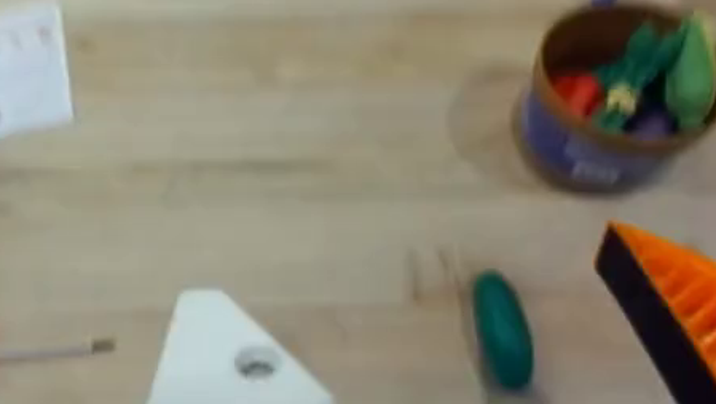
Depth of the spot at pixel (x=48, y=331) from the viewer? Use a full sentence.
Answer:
The estimated depth of the spot at pixel (x=48, y=331) from the camera is 43.4 cm.
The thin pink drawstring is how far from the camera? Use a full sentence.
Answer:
This photo doesn't show any thin pink drawstring.
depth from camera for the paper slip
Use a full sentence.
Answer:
The paper slip lies at roughly 56.9 cm from the camera.
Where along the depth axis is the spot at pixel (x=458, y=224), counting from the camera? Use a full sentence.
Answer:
Relative to the camera, the spot at pixel (x=458, y=224) sits at a depth of 48.2 cm.
